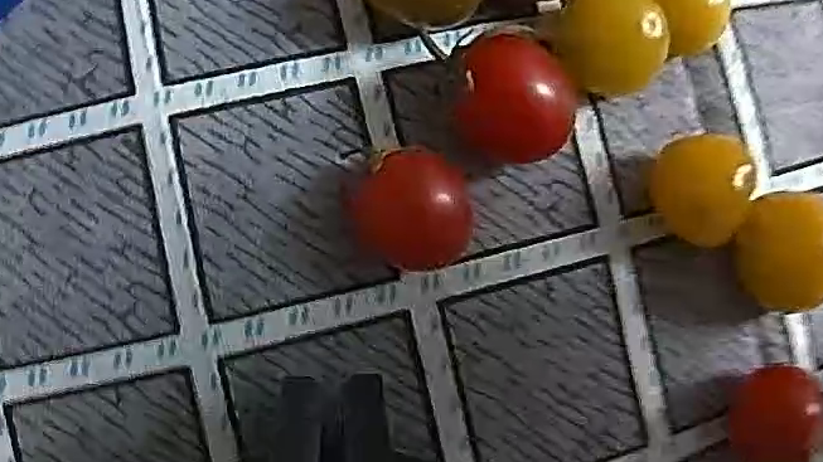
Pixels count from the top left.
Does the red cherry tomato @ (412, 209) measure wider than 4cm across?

no

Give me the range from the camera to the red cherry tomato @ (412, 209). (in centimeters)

12.0

